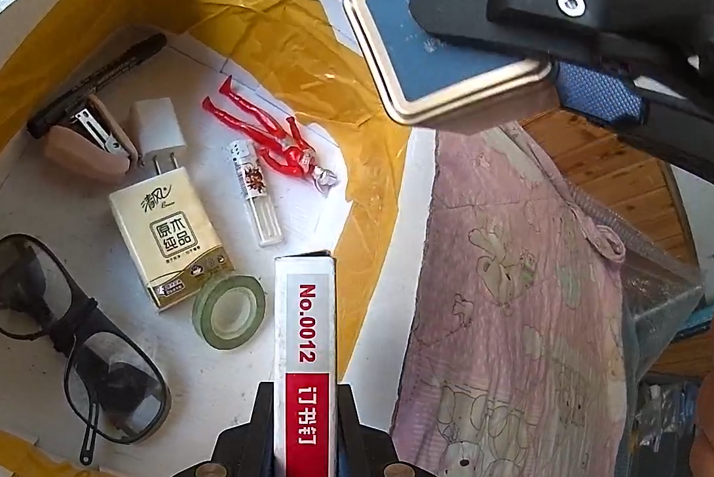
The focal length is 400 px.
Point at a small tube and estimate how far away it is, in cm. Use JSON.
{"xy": [246, 164], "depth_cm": 27.8}
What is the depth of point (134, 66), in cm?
24.7
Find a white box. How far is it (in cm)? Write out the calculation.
Pixel: (304, 279)
Endpoints: (275, 394), (335, 394)
Span in pixels = 335 - 275 = 60 px
True span ~ 1.4 cm
Distance = focal length * true span / span in pixels = 400 * 1.4 / 60 = 9.3 cm
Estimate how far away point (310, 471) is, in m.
0.086
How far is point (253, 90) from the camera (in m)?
0.302
